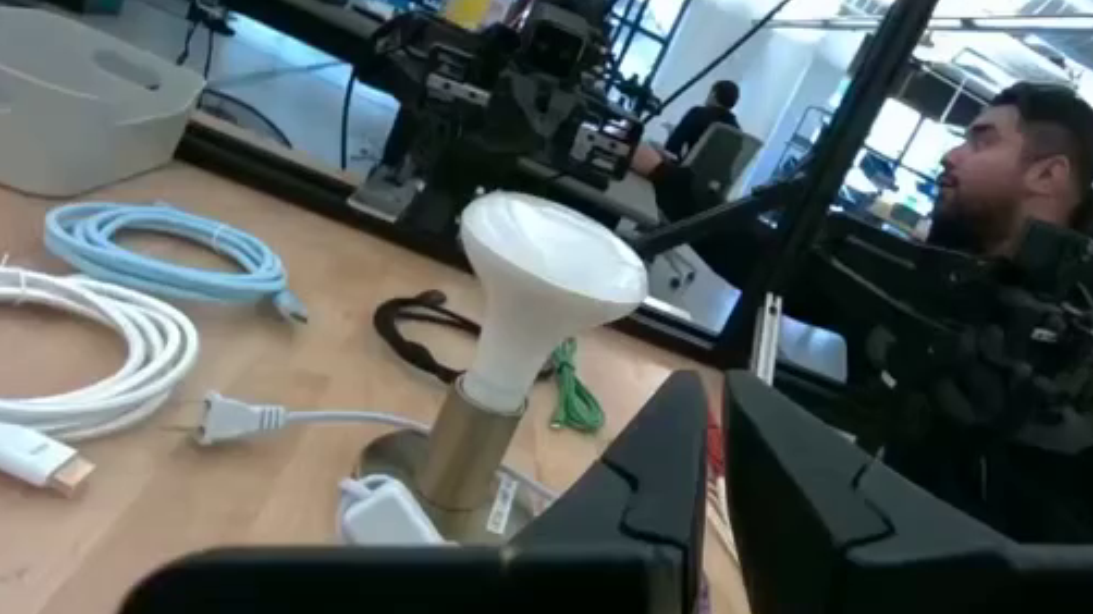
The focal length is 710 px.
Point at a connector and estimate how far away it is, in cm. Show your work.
Position in the image: (238, 419)
Endpoints: (203, 419), (284, 419)
Apparent span = 284 − 203 = 81 px
Real span ≈ 3.8 cm
Distance from the camera = focal length × real span / apparent span = 710 × 3.8 / 81 = 33.3 cm
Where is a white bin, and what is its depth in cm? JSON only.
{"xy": [64, 103], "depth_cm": 45.8}
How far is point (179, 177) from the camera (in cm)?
61.4
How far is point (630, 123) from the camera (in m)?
0.624
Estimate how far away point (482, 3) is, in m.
1.138
